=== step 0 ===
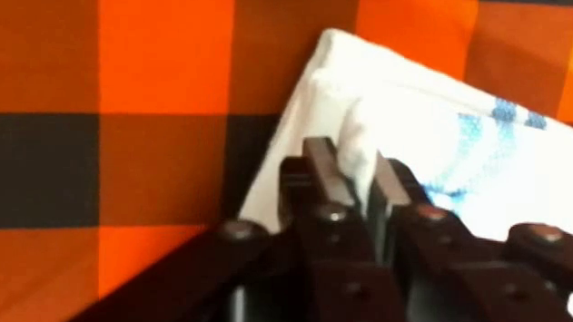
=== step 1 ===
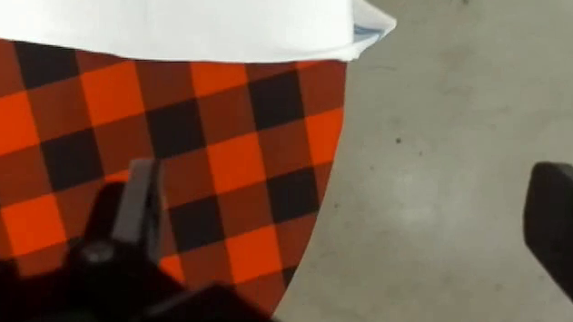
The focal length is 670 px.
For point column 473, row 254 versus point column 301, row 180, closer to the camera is point column 301, row 180.
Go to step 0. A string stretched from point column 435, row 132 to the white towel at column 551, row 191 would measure 2.0 inches.
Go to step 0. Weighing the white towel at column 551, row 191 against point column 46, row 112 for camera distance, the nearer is point column 46, row 112.
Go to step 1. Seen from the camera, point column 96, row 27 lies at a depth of 17.7 inches.
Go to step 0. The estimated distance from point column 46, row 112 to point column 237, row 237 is 4.0 inches.
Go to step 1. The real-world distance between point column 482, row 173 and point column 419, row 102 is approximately 8.7 inches.
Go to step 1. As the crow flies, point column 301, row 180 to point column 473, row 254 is 42.0 inches.
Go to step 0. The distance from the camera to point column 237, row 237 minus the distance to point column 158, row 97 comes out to -3.2 inches.
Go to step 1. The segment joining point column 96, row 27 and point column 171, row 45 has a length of 2.1 inches.
